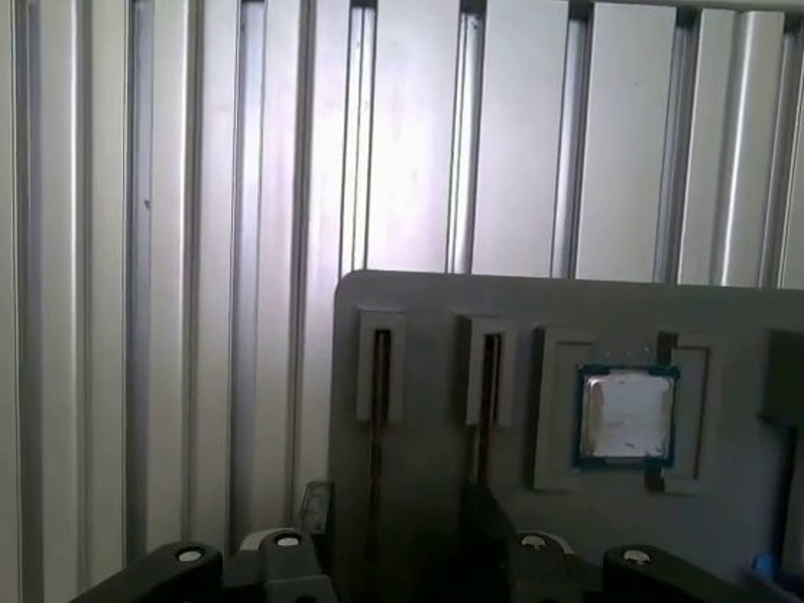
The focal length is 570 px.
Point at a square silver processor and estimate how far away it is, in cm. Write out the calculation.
Pixel: (626, 415)
Opposite edges: (581, 413), (672, 419)
Apparent span = √((672 − 581)² + (419 − 413)²) = 91 px
Real span ≈ 3.3 cm
Depth = focal length × real span / apparent span = 570 × 3.3 / 91 = 20.7 cm
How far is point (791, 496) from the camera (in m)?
0.206
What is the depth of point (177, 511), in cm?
22.0
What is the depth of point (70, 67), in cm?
20.3
